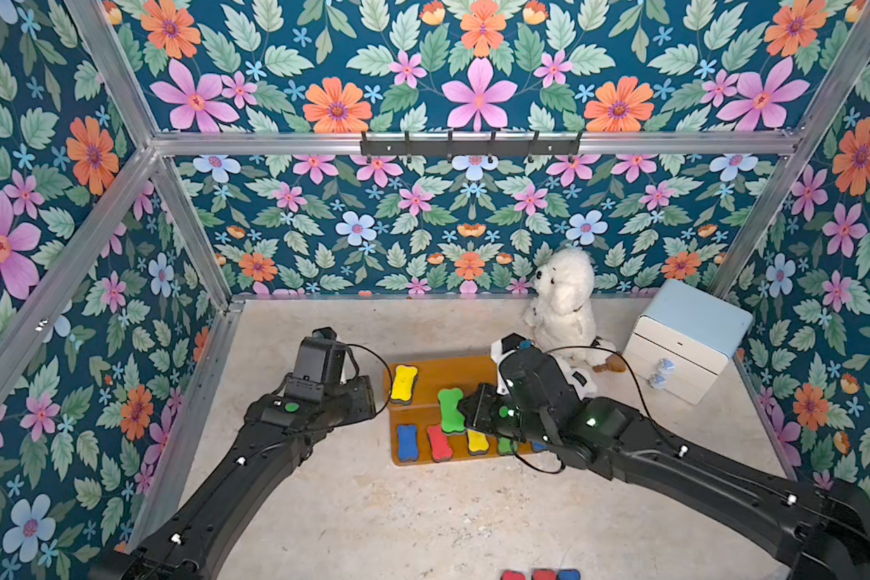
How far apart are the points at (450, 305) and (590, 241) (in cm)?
34.9
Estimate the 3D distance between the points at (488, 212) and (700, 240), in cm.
48.5
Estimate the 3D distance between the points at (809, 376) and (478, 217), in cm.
70.8
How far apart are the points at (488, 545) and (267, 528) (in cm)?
38.3
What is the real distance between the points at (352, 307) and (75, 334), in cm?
55.6
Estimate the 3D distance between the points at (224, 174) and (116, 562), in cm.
80.4
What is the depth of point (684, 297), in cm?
101.8
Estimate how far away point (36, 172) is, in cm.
72.0
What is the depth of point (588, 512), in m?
0.907
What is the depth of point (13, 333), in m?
0.648
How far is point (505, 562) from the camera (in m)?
0.851
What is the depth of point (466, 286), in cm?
125.0
